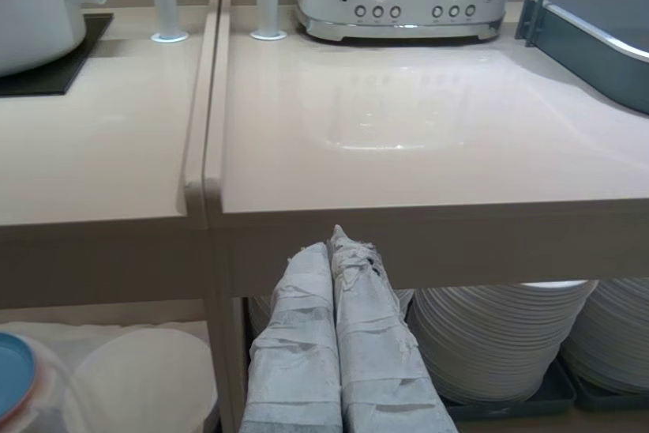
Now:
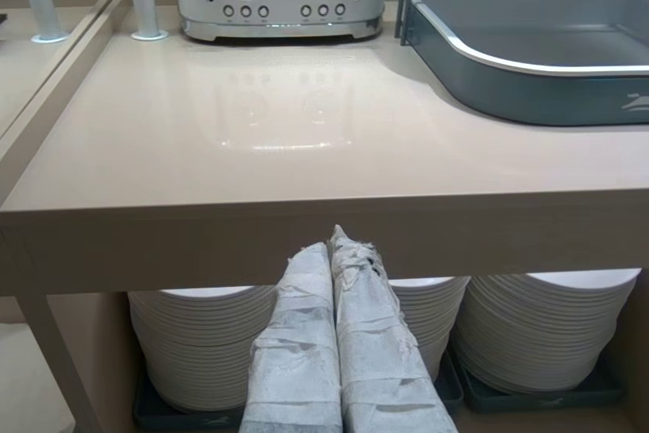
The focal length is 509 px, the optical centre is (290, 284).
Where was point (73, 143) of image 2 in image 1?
[257, 144]
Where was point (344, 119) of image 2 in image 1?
[514, 121]
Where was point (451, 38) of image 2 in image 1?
[605, 37]
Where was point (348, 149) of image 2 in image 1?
[538, 151]
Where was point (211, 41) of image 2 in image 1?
[337, 41]
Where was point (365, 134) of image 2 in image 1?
[544, 136]
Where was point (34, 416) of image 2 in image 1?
[157, 418]
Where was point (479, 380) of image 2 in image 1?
[587, 379]
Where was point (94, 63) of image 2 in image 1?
[229, 63]
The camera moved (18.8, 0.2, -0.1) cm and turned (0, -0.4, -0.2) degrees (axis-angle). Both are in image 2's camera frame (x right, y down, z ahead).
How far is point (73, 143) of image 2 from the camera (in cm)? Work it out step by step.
In image 1: (257, 144)
Lens distortion: small
Without the rotation = (257, 144) rotated by (0, 0.4, 0.2) degrees = (261, 144)
Shift in x = 261 - 73 = 188 px
Pixels from centre = 261 - 290 = -29 px
Depth = (focal length × move right - pixels from centre × move ahead) / shift = (509 × 18.8 - (-29) × (-0.1)) / 188 = (9569.2 - 2.9) / 188 = 9566.3 / 188 = 50.9 cm
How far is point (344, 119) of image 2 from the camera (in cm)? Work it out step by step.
In image 1: (514, 121)
Lens distortion: small
Without the rotation = (514, 121) rotated by (0, 0.4, 0.2) degrees = (519, 121)
Shift in x = 519 - 344 = 175 px
Pixels from centre = 519 - 290 = 229 px
Depth = (focal length × move right - pixels from centre × move ahead) / shift = (509 × 18.8 - 229 × (-0.1)) / 175 = (9569.2 - (-22.9)) / 175 = 9592.1 / 175 = 54.8 cm
